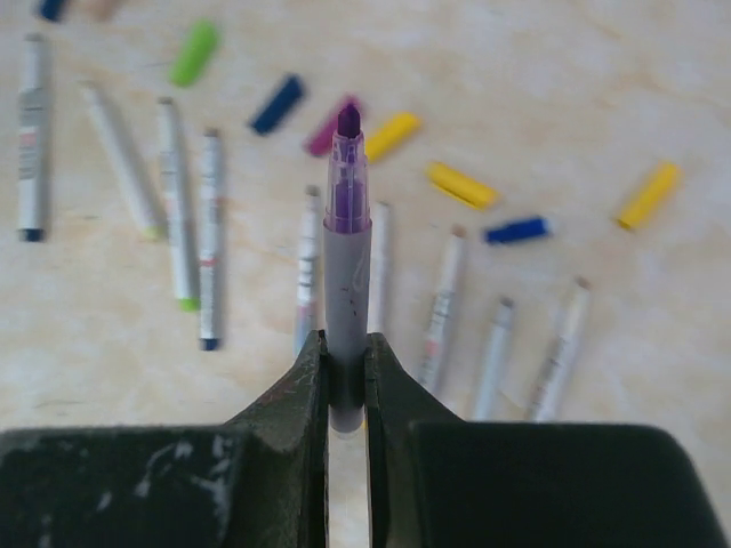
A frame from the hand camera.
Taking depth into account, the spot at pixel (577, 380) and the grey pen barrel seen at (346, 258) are 209 mm apart.
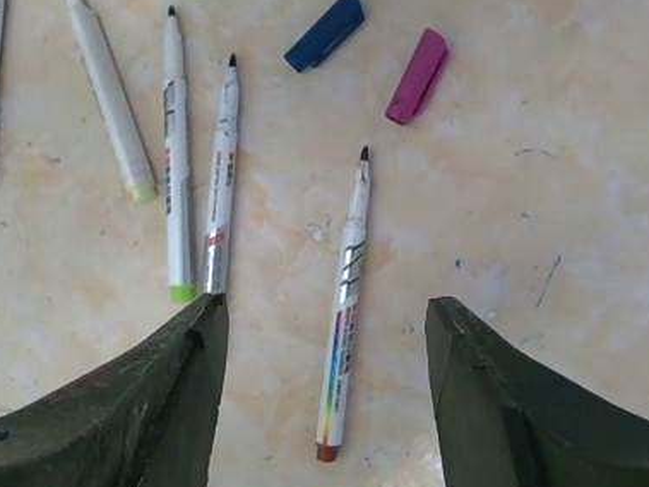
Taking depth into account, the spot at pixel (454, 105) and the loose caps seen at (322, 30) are 67 mm apart.
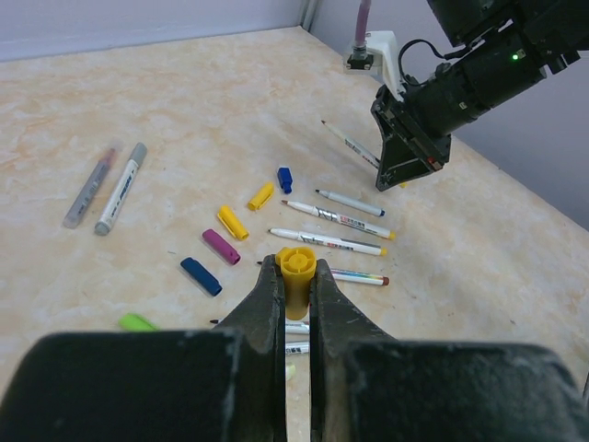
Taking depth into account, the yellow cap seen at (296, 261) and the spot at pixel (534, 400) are 96 mm apart.
